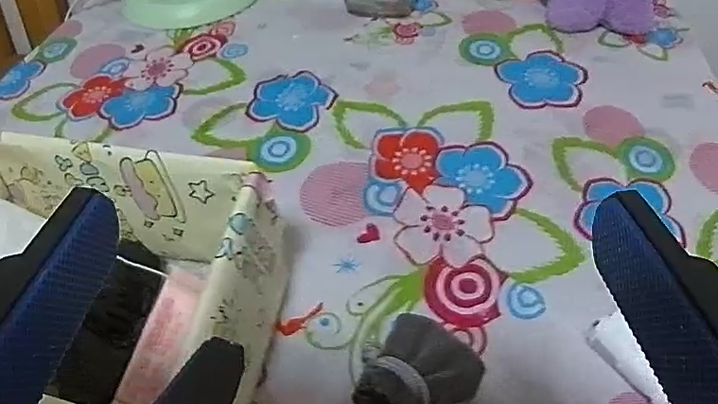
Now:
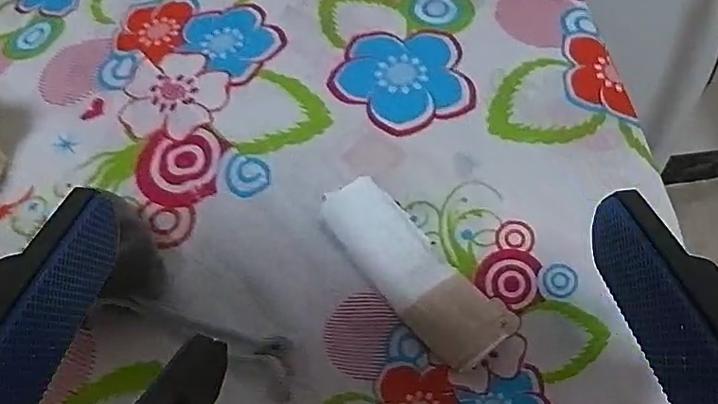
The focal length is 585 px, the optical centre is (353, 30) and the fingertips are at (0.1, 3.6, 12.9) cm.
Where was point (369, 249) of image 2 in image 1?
[634, 362]
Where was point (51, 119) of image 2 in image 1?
[324, 239]
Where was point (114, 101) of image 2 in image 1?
[387, 227]
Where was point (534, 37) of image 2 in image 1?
out of view
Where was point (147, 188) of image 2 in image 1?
[438, 310]
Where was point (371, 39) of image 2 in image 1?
[600, 184]
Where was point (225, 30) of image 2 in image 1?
[475, 167]
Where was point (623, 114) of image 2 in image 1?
out of view
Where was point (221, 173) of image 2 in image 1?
[503, 299]
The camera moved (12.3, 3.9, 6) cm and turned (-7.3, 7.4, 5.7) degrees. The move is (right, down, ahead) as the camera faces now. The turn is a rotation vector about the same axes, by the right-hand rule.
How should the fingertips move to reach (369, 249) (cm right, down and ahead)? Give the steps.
In image 1: (634, 362)
Lens distortion: too large to triangulate
Estimated depth ≈ 22.1 cm
Right of the camera ≈ 0.6 cm
Down from the camera ≈ 8.7 cm
From the fingertips = (right, down, depth) − fingertips = (0.6, 8.7, 22.1) − (0.1, 3.6, 12.9) = (0.5, 5.1, 9.2) cm
If I closed now, would that point be between the fingertips? no
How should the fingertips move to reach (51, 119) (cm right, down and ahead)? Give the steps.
In image 1: (324, 239)
Lens distortion: too large to triangulate
Estimated depth ≈ 30.6 cm
Right of the camera ≈ -17.7 cm
Down from the camera ≈ 5.2 cm
From the fingertips = (right, down, depth) − fingertips = (-17.7, 5.2, 30.6) − (0.1, 3.6, 12.9) = (-17.8, 1.6, 17.7) cm
If I closed now, would that point be between the fingertips? no
